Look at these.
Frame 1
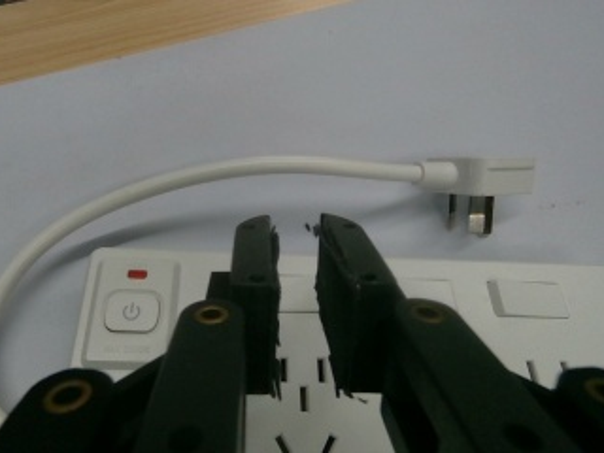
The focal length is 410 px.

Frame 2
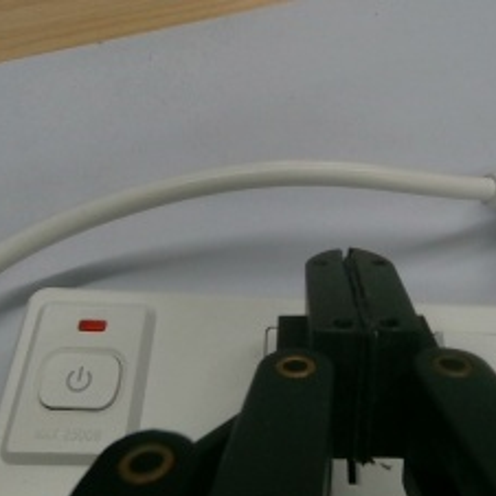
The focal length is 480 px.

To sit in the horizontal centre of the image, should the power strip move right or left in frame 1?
Left
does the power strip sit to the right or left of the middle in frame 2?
Left
